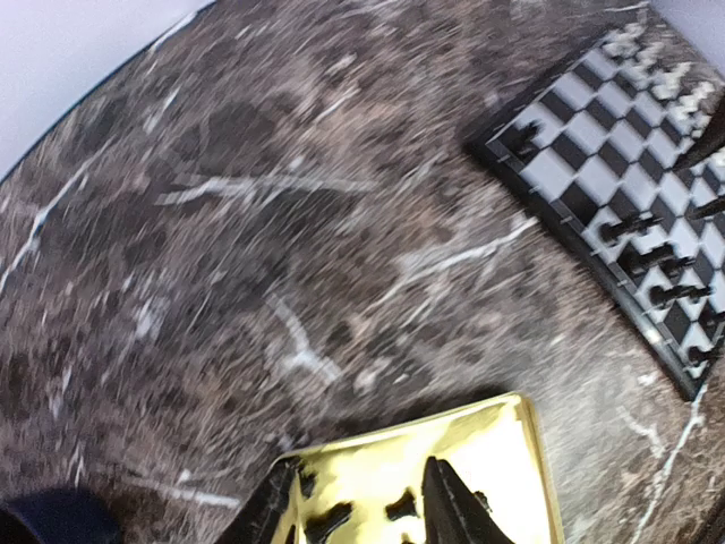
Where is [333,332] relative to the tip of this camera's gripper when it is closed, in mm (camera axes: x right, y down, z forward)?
(-15, -16, 157)

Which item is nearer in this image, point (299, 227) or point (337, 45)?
point (299, 227)

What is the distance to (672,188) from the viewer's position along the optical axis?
0.25 meters

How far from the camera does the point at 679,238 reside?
0.800 feet

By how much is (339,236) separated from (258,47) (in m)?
0.20

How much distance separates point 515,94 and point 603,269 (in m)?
0.17

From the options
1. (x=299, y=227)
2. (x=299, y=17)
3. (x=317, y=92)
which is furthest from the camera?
(x=299, y=17)

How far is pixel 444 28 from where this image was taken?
311mm

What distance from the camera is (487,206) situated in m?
0.27

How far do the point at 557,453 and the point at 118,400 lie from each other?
1.037ft

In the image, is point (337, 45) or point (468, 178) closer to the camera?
point (468, 178)

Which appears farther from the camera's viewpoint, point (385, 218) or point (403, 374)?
point (385, 218)

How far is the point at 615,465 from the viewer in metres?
0.22

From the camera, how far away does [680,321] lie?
0.23m

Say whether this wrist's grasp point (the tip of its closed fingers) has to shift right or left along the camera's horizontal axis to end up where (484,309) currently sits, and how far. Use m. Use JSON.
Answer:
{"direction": "right", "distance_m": 0.086}

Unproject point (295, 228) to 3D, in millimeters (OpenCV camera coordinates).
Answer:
(-40, -31, 265)

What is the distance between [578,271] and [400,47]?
0.24 m

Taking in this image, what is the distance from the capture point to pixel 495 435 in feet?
0.76

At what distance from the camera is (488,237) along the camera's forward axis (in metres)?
0.26

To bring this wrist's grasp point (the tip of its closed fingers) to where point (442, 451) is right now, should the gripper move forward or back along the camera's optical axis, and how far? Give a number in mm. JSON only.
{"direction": "forward", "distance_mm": 136}

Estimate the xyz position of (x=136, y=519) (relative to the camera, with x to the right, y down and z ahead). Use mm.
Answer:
(-160, 182, 216)

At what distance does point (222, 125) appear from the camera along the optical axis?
0.940ft

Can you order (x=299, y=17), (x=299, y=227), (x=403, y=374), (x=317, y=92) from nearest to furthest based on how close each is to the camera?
(x=403, y=374) < (x=299, y=227) < (x=317, y=92) < (x=299, y=17)

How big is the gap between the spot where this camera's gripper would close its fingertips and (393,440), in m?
0.15

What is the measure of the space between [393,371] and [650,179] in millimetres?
267

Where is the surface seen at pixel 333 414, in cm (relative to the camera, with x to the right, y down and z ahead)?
(-1.2, 9.0, 23.7)

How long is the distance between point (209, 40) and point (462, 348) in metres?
0.35
